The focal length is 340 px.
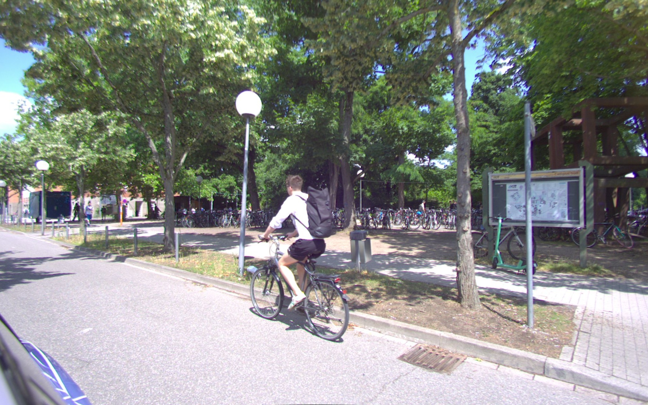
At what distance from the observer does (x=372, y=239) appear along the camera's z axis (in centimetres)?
1428

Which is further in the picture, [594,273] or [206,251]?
[206,251]

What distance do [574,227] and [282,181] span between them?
95.1 feet

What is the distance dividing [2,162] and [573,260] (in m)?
36.8

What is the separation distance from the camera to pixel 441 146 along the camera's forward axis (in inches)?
520

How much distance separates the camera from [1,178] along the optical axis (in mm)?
26910

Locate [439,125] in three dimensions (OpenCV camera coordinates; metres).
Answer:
(4.31, -2.64, 12.00)

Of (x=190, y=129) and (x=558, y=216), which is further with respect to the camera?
(x=190, y=129)

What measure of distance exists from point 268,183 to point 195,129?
24.4 metres

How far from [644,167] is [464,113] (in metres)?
11.0

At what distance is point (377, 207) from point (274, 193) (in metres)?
11.6

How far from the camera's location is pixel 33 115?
101ft

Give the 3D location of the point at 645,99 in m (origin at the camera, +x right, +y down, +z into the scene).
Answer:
(10.55, -3.21, 10.86)

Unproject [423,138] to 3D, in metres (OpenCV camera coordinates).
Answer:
(4.19, -2.43, 13.48)

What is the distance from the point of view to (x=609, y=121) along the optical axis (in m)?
12.8

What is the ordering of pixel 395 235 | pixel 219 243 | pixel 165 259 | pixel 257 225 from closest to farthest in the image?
pixel 165 259
pixel 219 243
pixel 395 235
pixel 257 225

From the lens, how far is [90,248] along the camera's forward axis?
12858 mm

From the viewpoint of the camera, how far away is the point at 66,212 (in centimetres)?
3296

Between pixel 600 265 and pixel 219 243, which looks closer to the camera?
pixel 600 265

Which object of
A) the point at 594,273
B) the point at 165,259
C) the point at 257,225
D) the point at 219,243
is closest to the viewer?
the point at 594,273

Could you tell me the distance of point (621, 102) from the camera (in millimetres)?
11080

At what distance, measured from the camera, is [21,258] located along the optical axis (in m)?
10.9

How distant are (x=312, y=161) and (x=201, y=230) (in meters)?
11.1
